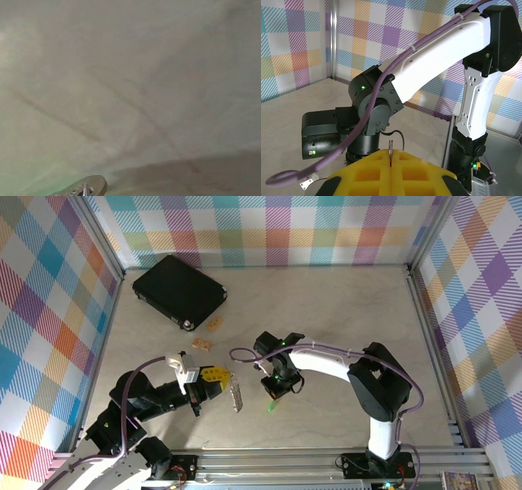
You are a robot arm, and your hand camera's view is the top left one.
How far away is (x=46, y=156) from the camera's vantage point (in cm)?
11.0

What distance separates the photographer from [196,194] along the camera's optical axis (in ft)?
0.356

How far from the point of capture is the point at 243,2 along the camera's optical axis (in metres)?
0.086

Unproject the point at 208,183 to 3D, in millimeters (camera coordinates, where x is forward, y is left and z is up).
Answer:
(107, -20, -23)

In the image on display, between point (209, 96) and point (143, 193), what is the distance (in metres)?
0.034

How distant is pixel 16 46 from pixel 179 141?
4.8cm

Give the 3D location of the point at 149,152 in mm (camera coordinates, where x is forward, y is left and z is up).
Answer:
(105, -5, -14)

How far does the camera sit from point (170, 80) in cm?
9.6

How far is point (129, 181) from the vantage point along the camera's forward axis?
0.360 feet

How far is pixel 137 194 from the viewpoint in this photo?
4.38 inches

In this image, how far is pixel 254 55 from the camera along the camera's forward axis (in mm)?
91

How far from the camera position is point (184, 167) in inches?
4.15

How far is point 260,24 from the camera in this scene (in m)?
0.088

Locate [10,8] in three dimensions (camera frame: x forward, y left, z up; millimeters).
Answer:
(92, 29, 22)
